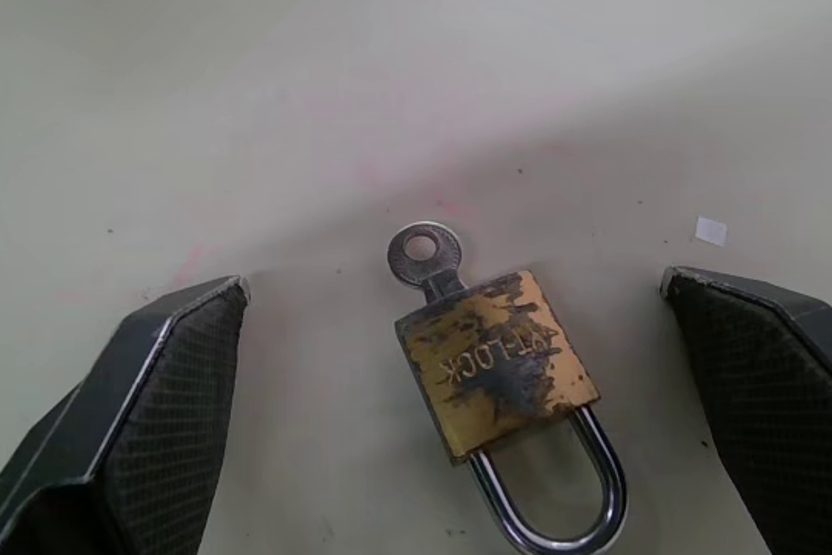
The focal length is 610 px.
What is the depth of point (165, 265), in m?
0.111
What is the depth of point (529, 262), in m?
0.107
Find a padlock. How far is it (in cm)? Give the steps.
Location: (492, 360)
Opposite edges: (433, 420), (577, 358)
Span in the image = √((577 - 433)² + (420 - 358)²) = 157 px
True span ≈ 2.2 cm
Depth = focal length · true span / span in the image = 610 · 2.2 / 157 = 8.5 cm
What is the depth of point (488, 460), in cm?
8.6
